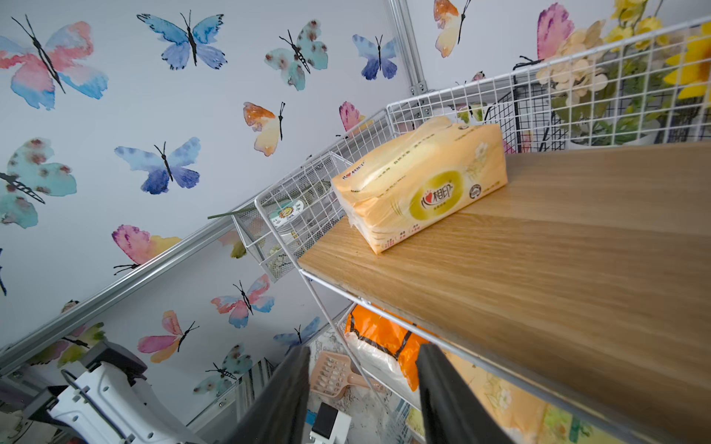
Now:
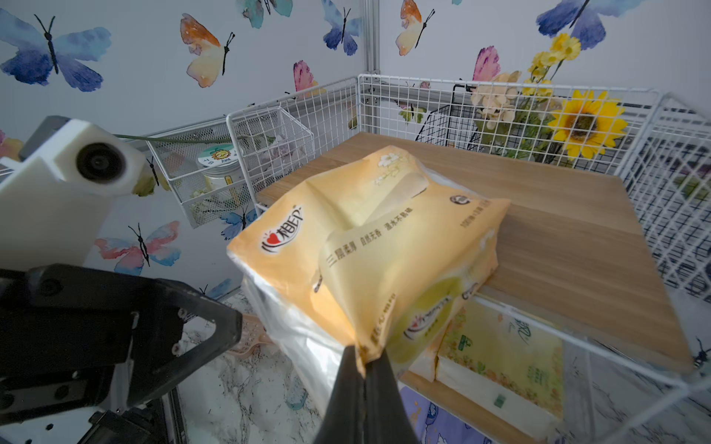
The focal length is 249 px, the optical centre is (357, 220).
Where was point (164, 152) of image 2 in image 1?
[246, 220]
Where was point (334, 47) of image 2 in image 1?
[374, 76]
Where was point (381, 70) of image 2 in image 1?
[426, 79]
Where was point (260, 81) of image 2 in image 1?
[312, 134]
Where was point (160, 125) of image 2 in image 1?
[242, 197]
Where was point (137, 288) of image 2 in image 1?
moved
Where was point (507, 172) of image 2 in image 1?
[600, 171]
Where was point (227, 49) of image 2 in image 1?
[281, 117]
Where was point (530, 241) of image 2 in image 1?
[652, 291]
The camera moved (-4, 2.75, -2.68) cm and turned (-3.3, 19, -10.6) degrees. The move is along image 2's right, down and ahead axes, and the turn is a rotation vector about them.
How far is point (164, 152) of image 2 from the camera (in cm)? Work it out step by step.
In image 1: (246, 220)
Lens distortion: small
Corrected for the turn = (246, 220) rotated by (3.3, -19, 10.6) degrees = (128, 169)
Parallax in x = 128 - 164 = -36 px
Pixels from centre = 128 - 357 = -229 px
Depth = (focal length × move right - pixels from centre × move ahead) / parallax = (249 × (-4) - (-229) × (-2.68)) / (-36) = (-996 - 613.72) / (-36) = -1609.72 / (-36) = 44.7 cm
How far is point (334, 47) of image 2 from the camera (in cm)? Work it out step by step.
In image 1: (374, 76)
Lens distortion: small, but non-square pixels can throw off triangulation
Depth by eye ≈ 64.4 cm
